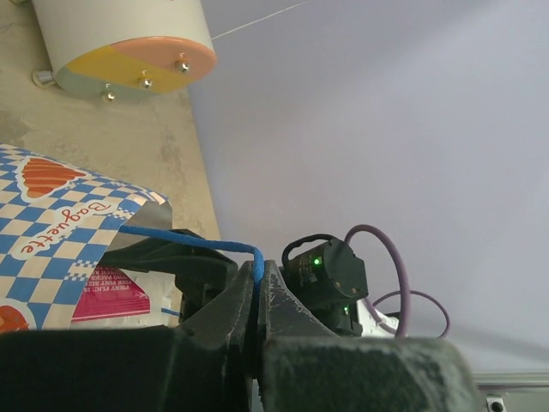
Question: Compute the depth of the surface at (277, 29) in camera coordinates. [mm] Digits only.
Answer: 890

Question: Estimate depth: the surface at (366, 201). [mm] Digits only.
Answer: 869

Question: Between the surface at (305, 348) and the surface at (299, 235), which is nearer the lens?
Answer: surface at (305, 348)

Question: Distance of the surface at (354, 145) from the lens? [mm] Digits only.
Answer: 862

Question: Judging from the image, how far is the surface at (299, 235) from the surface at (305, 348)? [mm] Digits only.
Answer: 909

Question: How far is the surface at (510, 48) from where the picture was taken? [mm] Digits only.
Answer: 735

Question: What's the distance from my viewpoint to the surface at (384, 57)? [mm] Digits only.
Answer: 816

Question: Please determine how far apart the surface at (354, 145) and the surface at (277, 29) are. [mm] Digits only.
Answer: 376

